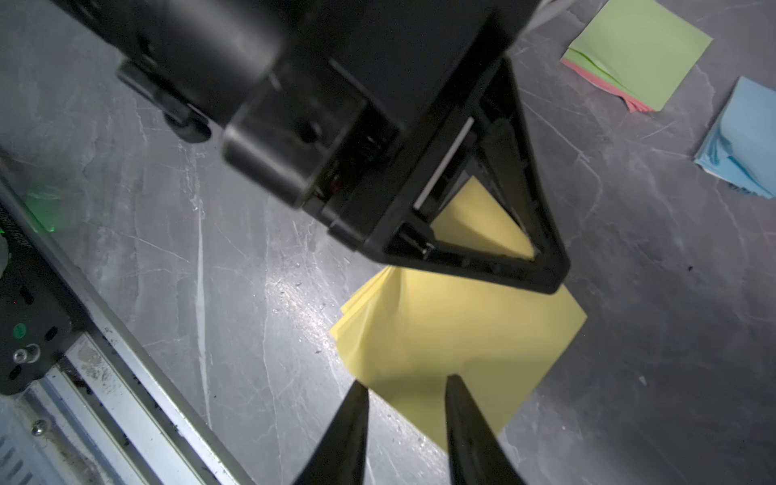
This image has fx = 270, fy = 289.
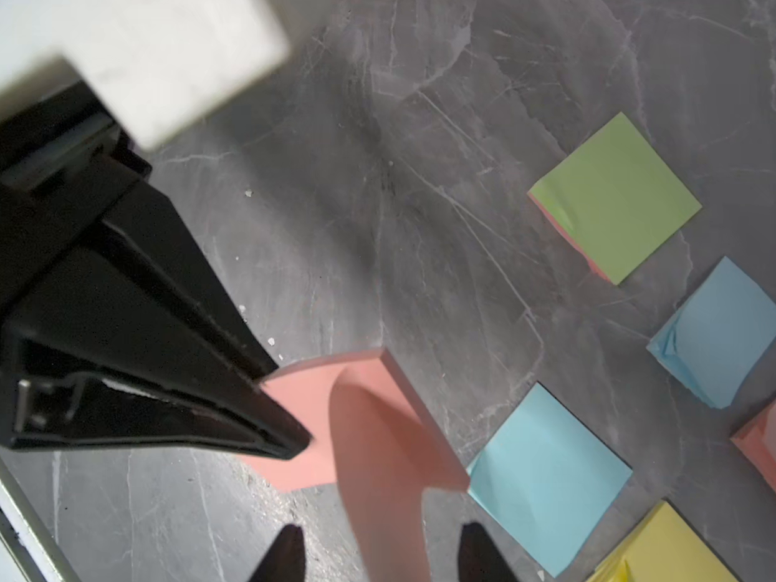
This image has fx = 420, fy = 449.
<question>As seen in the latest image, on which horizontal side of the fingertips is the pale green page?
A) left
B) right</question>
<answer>B) right</answer>
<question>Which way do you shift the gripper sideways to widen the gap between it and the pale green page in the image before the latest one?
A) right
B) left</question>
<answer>B) left</answer>
